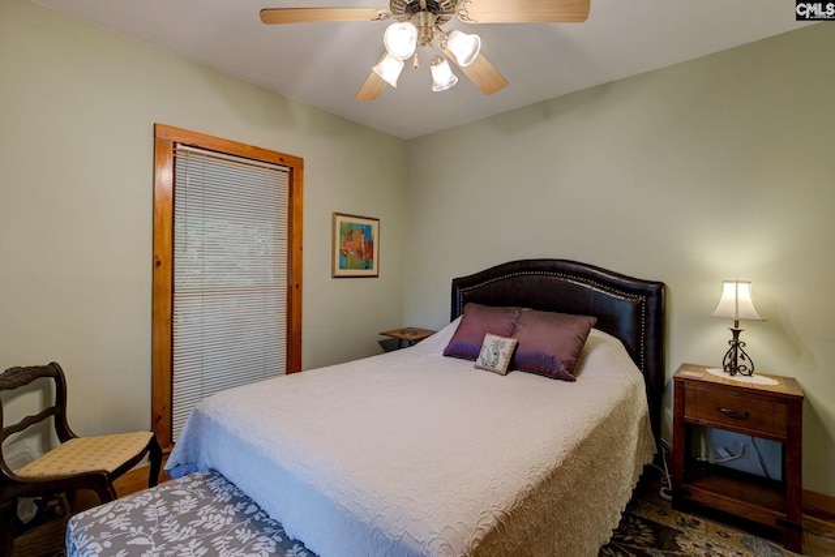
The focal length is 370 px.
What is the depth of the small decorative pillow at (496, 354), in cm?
235.4
